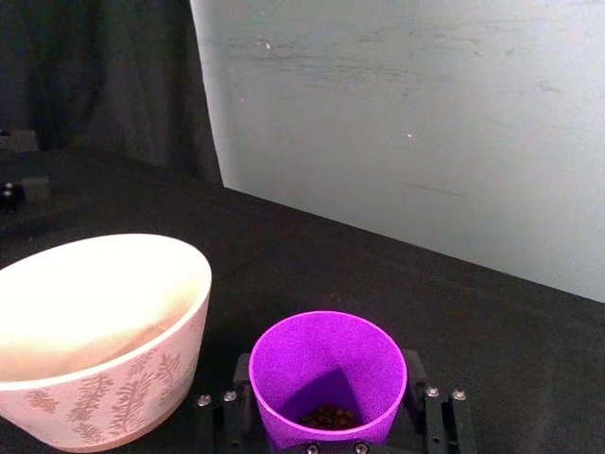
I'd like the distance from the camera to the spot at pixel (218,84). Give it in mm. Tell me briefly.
It's about 886 millimetres away.
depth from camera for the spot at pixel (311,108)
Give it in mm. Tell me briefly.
Maybe 756 millimetres.
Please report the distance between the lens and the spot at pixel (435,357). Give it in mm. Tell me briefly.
The depth is 267 millimetres.
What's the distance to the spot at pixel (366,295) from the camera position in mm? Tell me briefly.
I'd estimate 325 millimetres.
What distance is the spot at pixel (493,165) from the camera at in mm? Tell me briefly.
I'd estimate 594 millimetres.
